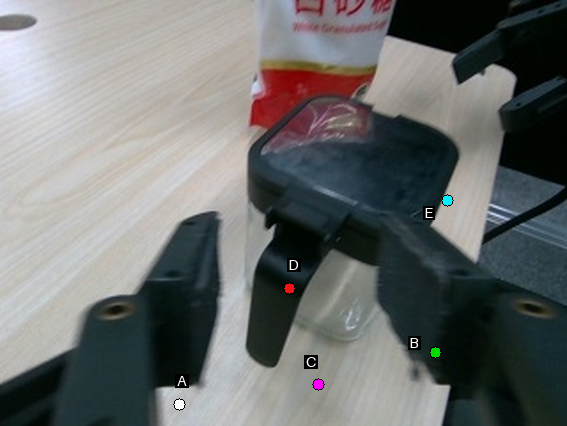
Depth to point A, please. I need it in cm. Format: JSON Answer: {"result_cm": 16.5}
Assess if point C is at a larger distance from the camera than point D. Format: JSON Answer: {"result": true}
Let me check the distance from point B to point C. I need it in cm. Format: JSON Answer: {"result_cm": 11.5}
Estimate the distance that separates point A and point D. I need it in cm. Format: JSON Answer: {"result_cm": 8.1}
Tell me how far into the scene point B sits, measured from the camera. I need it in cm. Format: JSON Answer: {"result_cm": 7.6}
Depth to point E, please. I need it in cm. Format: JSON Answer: {"result_cm": 27.3}
